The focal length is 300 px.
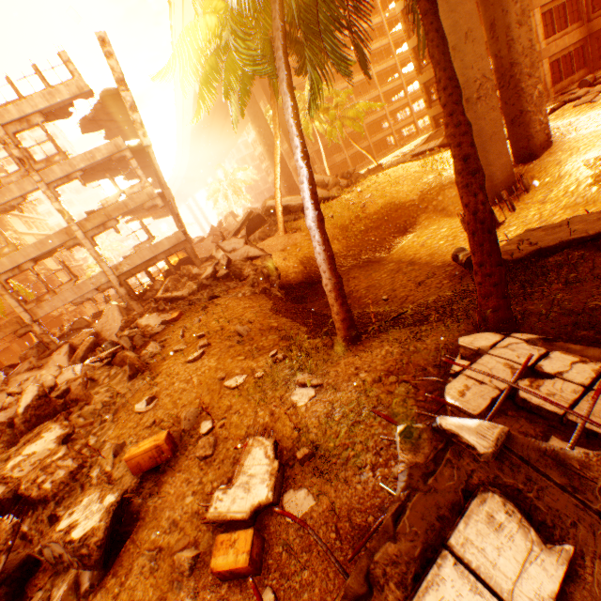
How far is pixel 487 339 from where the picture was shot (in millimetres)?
4473

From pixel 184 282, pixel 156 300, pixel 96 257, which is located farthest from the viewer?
pixel 96 257

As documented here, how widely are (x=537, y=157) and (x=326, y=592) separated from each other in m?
18.7

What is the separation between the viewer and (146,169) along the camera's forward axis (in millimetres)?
23156

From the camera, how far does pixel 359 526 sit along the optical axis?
3.26m

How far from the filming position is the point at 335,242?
17.4 metres

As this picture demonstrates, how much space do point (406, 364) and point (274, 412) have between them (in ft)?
7.81

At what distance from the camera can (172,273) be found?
2106 centimetres

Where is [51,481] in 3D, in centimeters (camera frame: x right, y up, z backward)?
(-485, -352, -585)

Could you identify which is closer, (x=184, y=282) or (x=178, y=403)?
(x=178, y=403)

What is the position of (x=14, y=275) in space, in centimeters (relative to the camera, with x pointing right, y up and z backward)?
(-1621, 141, -1703)

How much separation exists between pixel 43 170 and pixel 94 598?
20.4 m

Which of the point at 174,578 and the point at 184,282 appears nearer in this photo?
the point at 174,578

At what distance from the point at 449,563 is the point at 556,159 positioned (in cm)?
1764

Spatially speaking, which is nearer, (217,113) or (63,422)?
(63,422)

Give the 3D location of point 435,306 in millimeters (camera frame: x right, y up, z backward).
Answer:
(3447, -156, -7688)

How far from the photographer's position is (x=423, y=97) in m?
29.0

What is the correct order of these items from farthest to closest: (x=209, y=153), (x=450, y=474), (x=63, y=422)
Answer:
(x=209, y=153)
(x=63, y=422)
(x=450, y=474)

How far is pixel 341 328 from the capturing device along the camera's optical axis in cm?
685

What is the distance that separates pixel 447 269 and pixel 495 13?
11.4 meters

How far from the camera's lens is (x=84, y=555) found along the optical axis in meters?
4.02

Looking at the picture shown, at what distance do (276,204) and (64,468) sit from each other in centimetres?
1476

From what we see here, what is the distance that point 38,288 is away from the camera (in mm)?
44000
